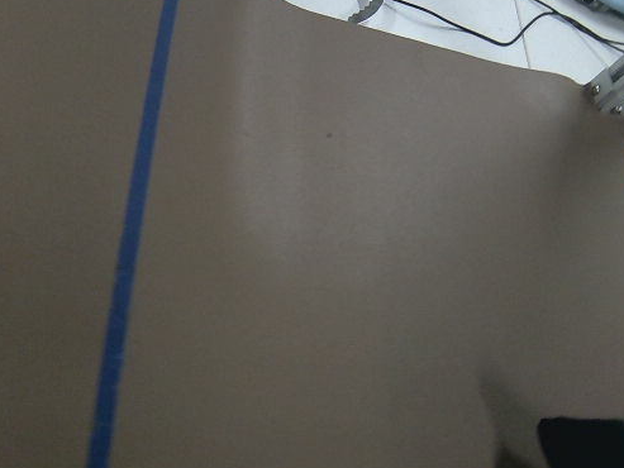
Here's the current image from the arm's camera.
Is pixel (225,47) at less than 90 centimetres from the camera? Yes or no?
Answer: yes
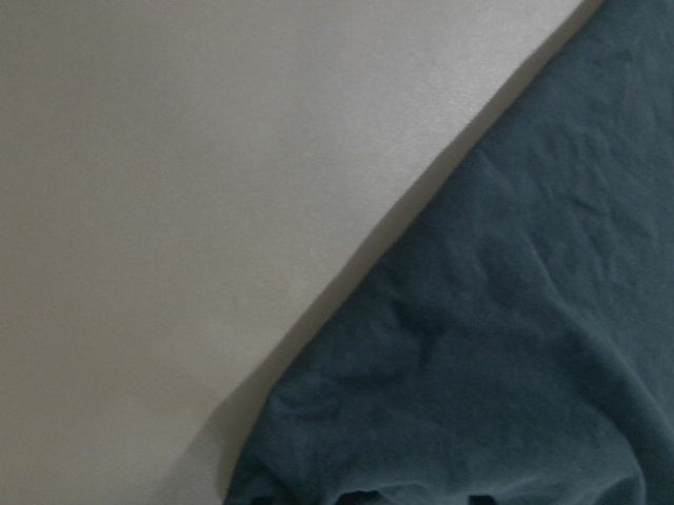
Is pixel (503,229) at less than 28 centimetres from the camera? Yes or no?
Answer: yes
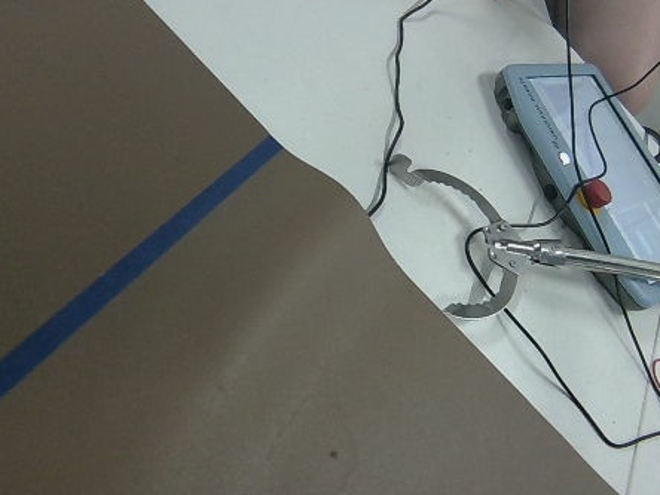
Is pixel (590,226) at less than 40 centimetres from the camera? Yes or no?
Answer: no
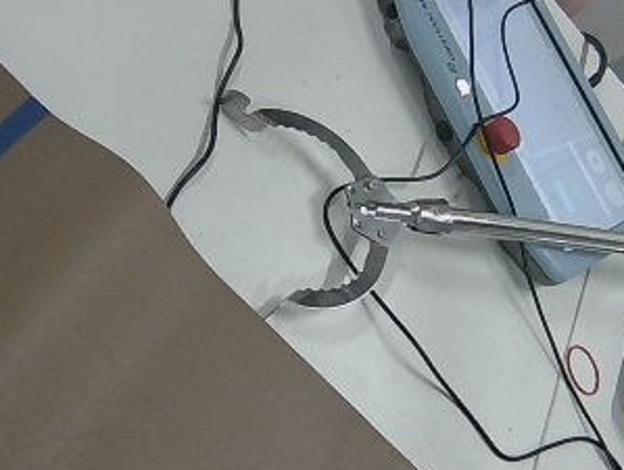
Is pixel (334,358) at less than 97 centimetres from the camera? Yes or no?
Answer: yes
